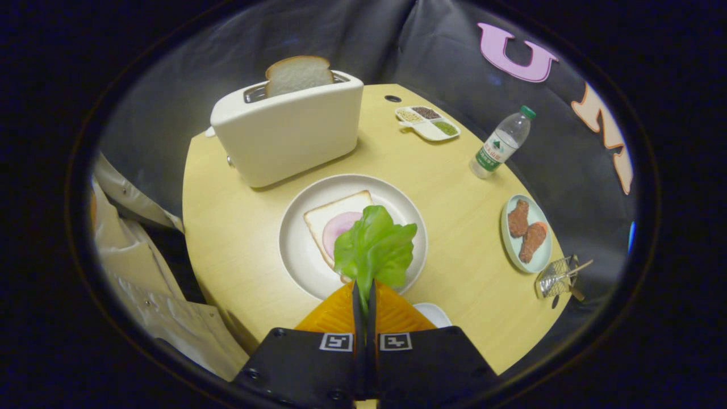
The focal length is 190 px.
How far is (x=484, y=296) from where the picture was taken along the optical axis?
0.816ft

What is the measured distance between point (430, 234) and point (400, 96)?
530 mm

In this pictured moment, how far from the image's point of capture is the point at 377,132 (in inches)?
15.07

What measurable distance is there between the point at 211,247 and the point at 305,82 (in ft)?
1.022

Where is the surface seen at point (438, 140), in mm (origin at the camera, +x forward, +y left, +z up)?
(375, -159, 188)

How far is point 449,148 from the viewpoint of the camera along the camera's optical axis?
39.5 cm

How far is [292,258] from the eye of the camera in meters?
0.218

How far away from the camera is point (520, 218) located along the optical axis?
309mm

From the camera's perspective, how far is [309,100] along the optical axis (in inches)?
6.75

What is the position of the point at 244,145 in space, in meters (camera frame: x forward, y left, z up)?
(0.175, 0.150, 0.092)

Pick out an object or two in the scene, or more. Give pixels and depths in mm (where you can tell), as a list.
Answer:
- white toaster [287, 133]: 200 mm
- wire strainer [559, 276]
- round white plate [295, 250]: 226 mm
- water bottle [500, 143]
- pink ham round [336, 227]: 233 mm
- green lettuce leaf [375, 247]

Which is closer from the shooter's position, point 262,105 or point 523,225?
point 262,105

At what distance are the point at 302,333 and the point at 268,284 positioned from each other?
0.605ft

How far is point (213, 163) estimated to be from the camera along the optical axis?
0.287m

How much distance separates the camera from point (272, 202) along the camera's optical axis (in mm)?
268

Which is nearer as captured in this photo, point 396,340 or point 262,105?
point 396,340

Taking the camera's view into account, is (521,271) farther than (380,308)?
Yes

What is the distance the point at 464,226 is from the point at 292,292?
30.3 centimetres
